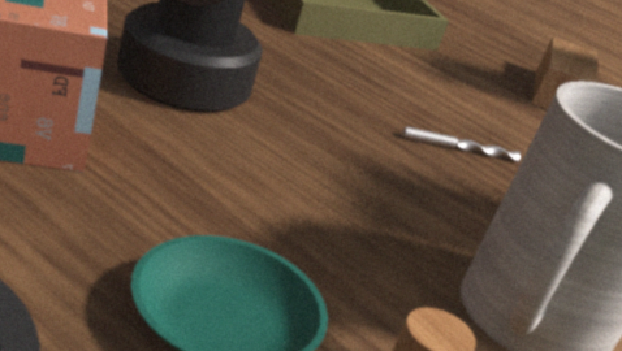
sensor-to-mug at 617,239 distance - 14.0 in
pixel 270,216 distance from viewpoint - 16.8 in
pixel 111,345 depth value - 12.6 in
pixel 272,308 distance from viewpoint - 14.2 in
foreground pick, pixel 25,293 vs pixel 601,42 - pixel 25,293
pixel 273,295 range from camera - 14.4 in
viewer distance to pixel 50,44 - 14.7 in
